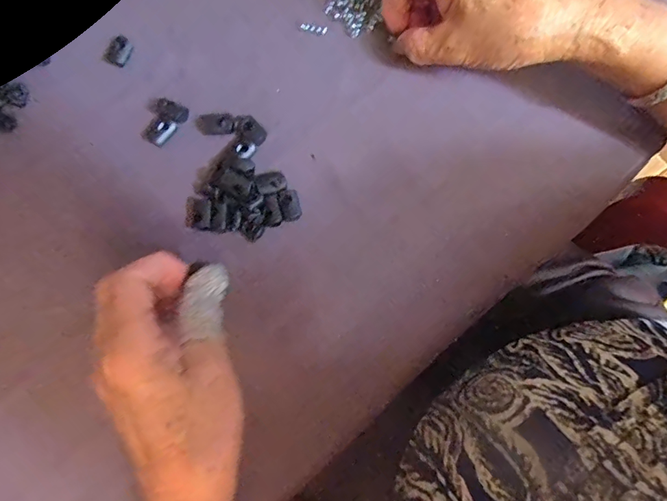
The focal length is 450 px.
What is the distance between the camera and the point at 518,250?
0.322 meters

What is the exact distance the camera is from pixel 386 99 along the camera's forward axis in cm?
32.4

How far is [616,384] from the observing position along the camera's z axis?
0.262m

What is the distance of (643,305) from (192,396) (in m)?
0.358

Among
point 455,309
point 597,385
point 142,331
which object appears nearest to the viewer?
point 142,331

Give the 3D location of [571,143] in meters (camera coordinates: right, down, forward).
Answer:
(0.172, -0.078, 0.322)

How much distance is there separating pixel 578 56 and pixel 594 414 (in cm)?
20.6

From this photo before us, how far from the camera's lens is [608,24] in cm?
24.3

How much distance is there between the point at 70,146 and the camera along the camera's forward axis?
12.54 inches

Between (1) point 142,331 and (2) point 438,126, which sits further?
(2) point 438,126

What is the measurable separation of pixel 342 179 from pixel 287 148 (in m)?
0.044

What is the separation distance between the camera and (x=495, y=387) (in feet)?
0.974

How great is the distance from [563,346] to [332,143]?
0.212 meters

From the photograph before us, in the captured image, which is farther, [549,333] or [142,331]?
[549,333]

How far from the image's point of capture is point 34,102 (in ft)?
1.061

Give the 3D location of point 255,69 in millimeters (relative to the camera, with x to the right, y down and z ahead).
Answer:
(-57, -133, 327)

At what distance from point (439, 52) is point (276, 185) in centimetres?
13.5

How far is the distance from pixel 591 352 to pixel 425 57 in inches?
8.72

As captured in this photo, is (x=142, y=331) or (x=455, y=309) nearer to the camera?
(x=142, y=331)

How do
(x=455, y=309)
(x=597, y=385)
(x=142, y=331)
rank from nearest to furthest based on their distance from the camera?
1. (x=142, y=331)
2. (x=597, y=385)
3. (x=455, y=309)

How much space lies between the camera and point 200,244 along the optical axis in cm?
29.7

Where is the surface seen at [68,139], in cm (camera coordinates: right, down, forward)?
(-19.0, -8.0, 31.9)

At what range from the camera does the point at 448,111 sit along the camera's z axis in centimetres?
32.6
